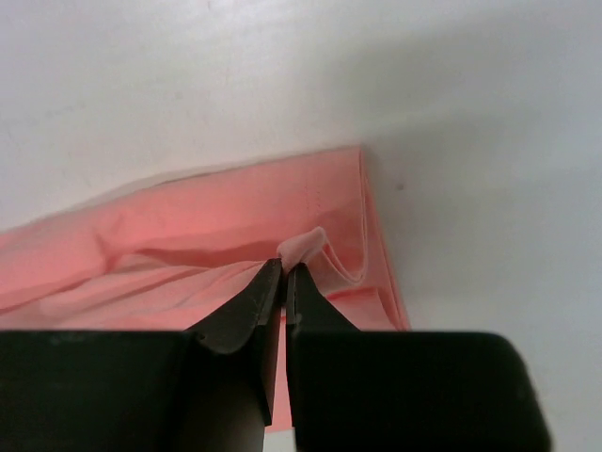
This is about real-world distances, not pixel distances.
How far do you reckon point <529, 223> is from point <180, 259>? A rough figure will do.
They're about 7 inches apart.
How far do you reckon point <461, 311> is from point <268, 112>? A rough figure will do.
They're about 7 inches apart.
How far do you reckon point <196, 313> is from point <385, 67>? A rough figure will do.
They're about 6 inches apart.
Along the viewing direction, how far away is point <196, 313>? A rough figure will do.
Maybe 7 inches.
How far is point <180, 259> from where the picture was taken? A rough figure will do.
Depth: 7 inches.
